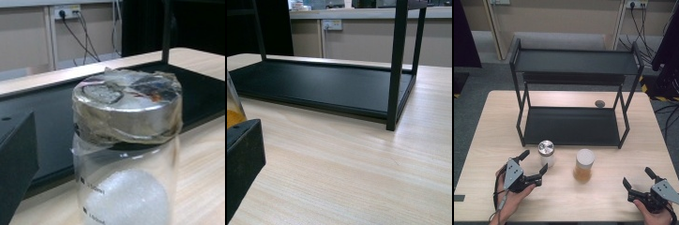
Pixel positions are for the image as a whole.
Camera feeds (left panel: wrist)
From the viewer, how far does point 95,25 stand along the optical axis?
164.7 cm

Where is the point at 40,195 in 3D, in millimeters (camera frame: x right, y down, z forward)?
(-53, 62, 204)

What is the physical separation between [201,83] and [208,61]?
0.158 meters

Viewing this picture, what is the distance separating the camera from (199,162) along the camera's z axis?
0.236 m

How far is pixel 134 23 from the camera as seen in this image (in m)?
1.475

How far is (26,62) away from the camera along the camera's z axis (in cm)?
150.4

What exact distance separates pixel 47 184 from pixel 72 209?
27 mm

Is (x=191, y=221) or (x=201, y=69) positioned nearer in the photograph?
(x=191, y=221)

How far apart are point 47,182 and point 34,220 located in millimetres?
29

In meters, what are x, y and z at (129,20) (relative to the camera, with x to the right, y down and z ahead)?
(0.096, -0.505, 1.462)

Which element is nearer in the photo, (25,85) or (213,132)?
(213,132)

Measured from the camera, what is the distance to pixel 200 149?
253 millimetres

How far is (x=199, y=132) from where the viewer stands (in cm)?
28.2

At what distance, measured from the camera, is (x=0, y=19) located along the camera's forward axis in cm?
134.5

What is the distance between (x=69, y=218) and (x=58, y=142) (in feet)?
0.268

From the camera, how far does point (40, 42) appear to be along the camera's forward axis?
4.925 feet

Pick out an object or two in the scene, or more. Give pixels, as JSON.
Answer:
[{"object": "silver lid", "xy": [127, 116]}]

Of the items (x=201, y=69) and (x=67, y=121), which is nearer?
(x=67, y=121)
